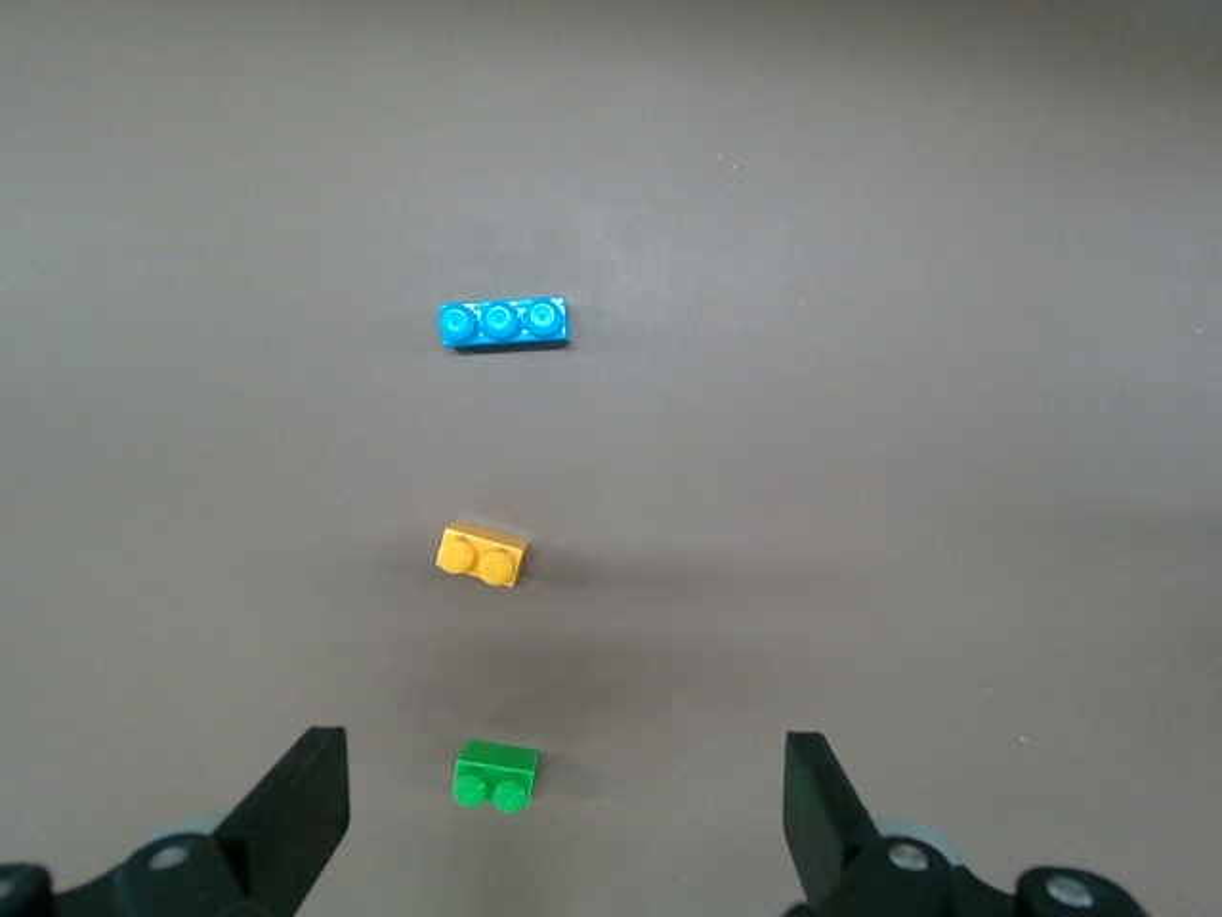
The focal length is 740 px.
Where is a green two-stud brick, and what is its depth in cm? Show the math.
Position in the image: (497, 774)
Endpoints: (455, 770), (534, 782)
Span in the image = √((534 - 455)² + (782 - 770)²) = 80 px
Actual span ≈ 6.3 cm
Distance from the camera = focal length · actual span / span in the image = 740 · 6.3 / 80 = 58.3 cm
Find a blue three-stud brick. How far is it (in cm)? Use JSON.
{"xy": [505, 323], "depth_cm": 54.1}
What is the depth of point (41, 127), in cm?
56.7
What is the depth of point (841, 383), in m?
0.60
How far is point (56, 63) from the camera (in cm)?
56.2
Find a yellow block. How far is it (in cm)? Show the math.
Position in the image: (484, 553)
Endpoints: (439, 542), (522, 566)
Span in the image = √((522 - 439)² + (566 - 542)²) = 86 px
Actual span ≈ 6.5 cm
Distance from the camera = focal length · actual span / span in the image = 740 · 6.5 / 86 = 55.9 cm
